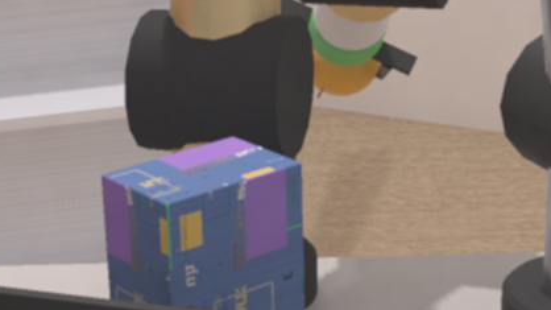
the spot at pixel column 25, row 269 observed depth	114.9 centimeters
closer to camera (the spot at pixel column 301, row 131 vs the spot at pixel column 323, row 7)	the spot at pixel column 301, row 131
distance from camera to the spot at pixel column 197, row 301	87.0 centimeters
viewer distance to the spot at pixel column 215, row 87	99.4 centimeters
